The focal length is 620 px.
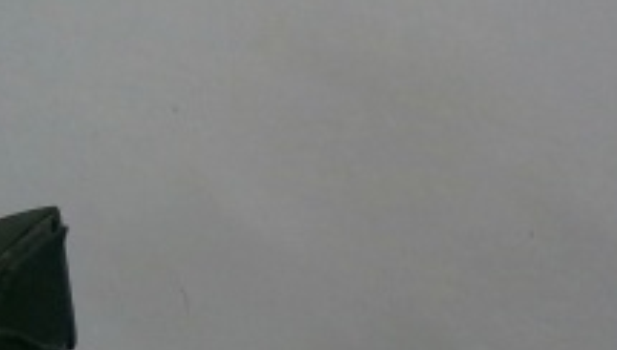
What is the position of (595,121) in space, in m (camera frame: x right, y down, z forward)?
(0.091, -0.017, 0.198)

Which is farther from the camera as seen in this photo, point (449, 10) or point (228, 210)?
point (449, 10)

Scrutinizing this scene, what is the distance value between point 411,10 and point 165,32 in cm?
8.8

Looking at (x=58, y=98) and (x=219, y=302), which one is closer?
(x=219, y=302)

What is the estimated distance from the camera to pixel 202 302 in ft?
0.558

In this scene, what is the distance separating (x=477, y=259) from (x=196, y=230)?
0.081m

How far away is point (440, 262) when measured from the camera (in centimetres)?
17.4

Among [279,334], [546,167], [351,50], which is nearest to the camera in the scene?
[279,334]

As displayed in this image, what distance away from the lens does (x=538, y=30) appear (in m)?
0.218

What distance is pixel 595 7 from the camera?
0.223 m

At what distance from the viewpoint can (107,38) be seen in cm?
22.1

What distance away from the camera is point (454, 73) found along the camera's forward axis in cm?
20.9

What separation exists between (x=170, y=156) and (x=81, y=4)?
0.078 meters

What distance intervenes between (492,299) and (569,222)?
35mm

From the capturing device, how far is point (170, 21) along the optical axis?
0.737 feet

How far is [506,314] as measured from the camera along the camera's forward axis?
0.166 meters

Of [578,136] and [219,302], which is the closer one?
[219,302]

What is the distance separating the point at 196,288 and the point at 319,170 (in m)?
0.051

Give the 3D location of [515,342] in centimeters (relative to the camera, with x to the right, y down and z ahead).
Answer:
(5.5, 4.4, 16.2)

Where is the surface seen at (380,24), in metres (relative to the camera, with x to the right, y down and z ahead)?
(0.025, -0.053, 0.221)

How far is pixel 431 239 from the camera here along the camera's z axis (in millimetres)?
178

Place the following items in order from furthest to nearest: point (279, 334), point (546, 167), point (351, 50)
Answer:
point (351, 50) > point (546, 167) > point (279, 334)

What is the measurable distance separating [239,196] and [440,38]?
9.0 centimetres
